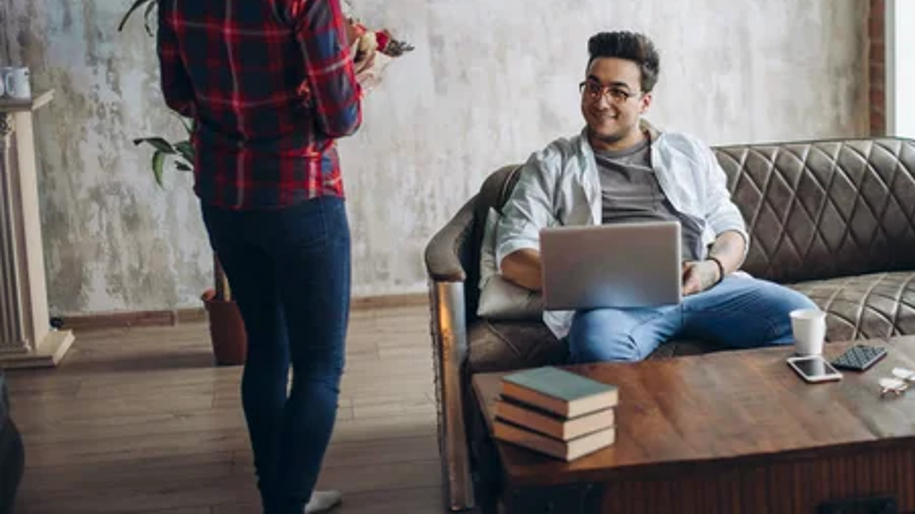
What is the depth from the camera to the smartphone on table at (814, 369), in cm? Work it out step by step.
Edges: (786, 360), (842, 378)
True size parallel to the image plane: about 12.2 cm
Size in the image = sqrt((842 - 786)^2 + (378 - 360)^2) = 59 px
Focal length: about 1510 px
Distance = focal length * true size / size in the image = 1510 * 12.2 / 59 = 312.2 cm
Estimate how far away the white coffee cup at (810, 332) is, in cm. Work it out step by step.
Edges: (808, 308), (808, 356)
True size parallel to the image plane: about 10.1 cm
Size in the image = 356 - 308 = 48 px
Distance = focal length * true size / size in the image = 1510 * 10.1 / 48 = 317.7 cm
